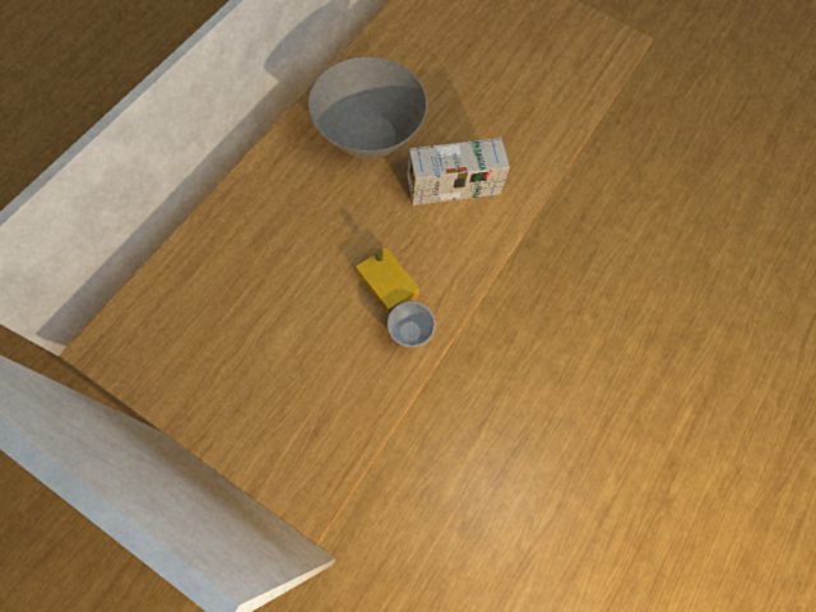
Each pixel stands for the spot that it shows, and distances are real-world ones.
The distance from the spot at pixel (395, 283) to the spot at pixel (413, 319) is 7.7 centimetres.
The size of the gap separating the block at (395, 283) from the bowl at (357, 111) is 18.6 centimetres.
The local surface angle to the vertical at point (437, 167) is 90 deg.
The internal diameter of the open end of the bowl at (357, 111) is 23.6 centimetres.
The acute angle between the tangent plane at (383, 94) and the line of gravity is 30 deg.
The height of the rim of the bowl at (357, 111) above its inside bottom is 10.9 centimetres.
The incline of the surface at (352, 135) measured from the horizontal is 0 deg.
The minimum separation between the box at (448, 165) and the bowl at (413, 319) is 23.7 centimetres.
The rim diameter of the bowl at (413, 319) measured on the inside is 8.3 centimetres.
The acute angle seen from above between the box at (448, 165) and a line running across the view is 10 deg.
